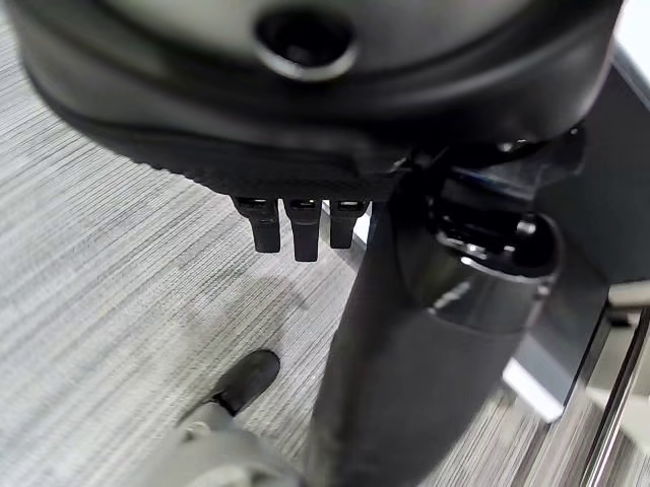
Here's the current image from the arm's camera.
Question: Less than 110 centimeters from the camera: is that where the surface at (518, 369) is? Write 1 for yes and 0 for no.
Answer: 1

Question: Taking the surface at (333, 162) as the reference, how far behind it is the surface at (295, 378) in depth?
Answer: Looks like 53.7 centimeters.

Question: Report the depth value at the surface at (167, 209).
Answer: Its depth is about 58.5 centimeters.

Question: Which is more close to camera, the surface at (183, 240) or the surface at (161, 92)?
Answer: I'd say the surface at (161, 92).

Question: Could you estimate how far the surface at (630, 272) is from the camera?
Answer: That's 62.8 centimeters.

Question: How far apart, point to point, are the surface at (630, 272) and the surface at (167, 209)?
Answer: Looks like 92.2 centimeters.

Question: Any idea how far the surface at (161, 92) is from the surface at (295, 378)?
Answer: Best guess: 61.5 centimeters.

